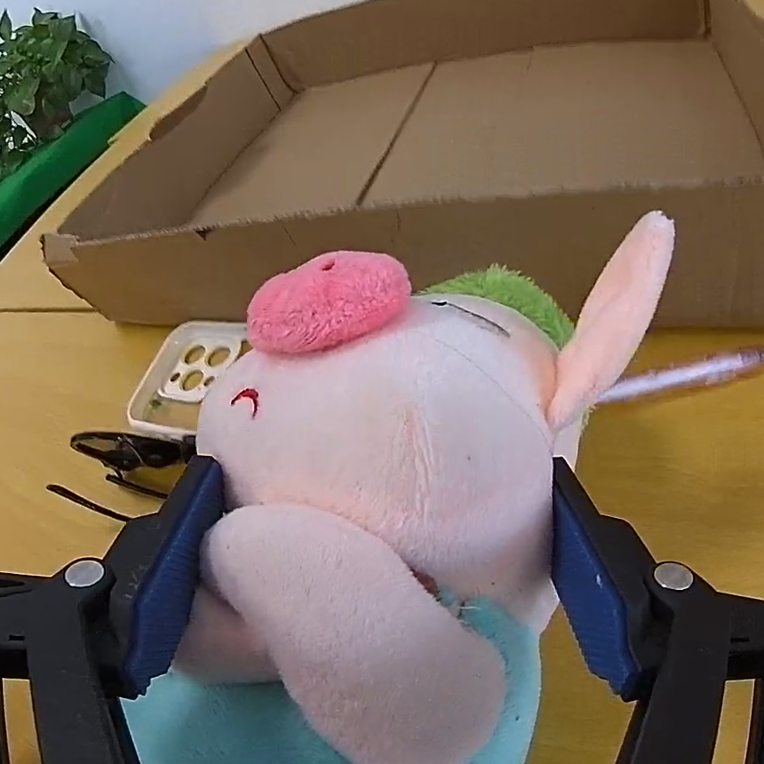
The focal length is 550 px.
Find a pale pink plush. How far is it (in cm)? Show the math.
Position in the image: (335, 298)
Endpoints: (247, 330), (405, 272)
Apparent size = √((405 − 247)² + (330 − 272)²) = 168 px
Physical size ≈ 3.6 cm
Distance = focal length × physical size / apparent size = 550 × 3.6 / 168 = 11.8 cm
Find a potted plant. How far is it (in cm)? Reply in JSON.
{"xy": [43, 62], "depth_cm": 100.9}
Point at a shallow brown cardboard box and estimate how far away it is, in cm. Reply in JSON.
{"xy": [507, 118], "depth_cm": 36.9}
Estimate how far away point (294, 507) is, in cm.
9.1
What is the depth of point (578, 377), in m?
0.108
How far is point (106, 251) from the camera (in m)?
0.273
